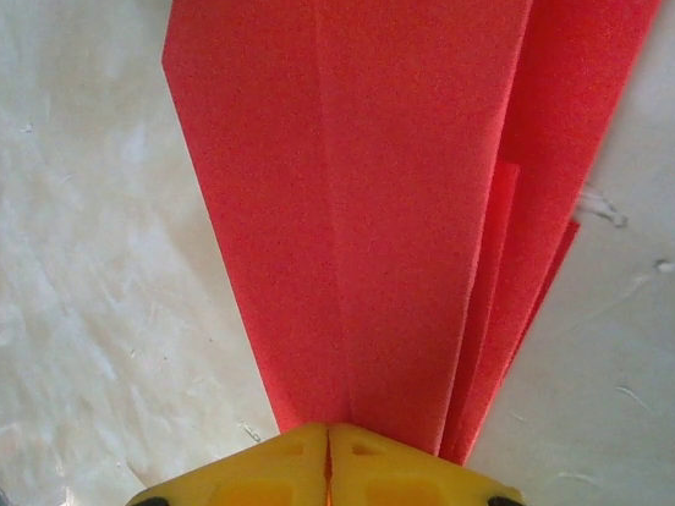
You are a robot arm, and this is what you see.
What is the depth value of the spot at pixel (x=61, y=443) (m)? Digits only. 0.178
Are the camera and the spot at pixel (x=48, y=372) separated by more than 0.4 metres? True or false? False
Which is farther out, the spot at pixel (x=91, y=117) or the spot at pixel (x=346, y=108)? spot at pixel (x=91, y=117)
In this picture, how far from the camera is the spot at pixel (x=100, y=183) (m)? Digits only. 0.143
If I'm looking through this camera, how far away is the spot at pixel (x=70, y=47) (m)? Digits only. 0.148
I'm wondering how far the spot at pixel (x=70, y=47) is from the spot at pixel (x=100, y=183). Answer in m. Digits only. 0.045
